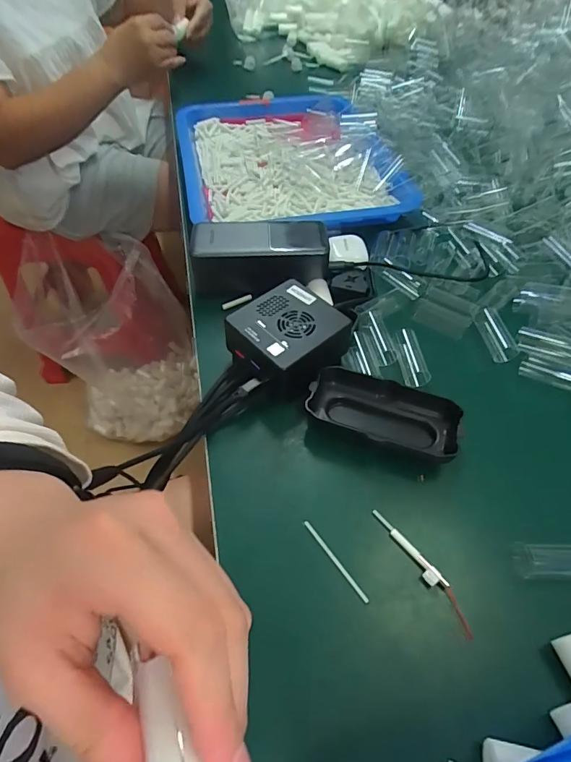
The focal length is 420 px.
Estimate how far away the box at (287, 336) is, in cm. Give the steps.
Edges: (224, 325), (352, 325)
Physical size ≈ 10.6 cm
Size in the image = 352 − 224 = 128 px
Distance from the camera = focal length × physical size / size in the image = 420 × 10.6 / 128 = 34.8 cm
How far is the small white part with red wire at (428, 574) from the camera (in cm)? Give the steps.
Edges: (374, 510), (472, 635)
Physical size ≈ 10.0 cm
Size in the image = √((472 − 374)² + (635 − 510)²) = 159 px
Distance from the camera = focal length × physical size / size in the image = 420 × 10.0 / 159 = 26.4 cm
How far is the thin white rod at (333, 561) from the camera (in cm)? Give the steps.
Edges: (304, 521), (368, 604)
Physical size ≈ 6.7 cm
Size in the image = √((368 − 304)² + (604 − 521)²) = 105 px
Distance from the camera = focal length × physical size / size in the image = 420 × 6.7 / 105 = 26.8 cm
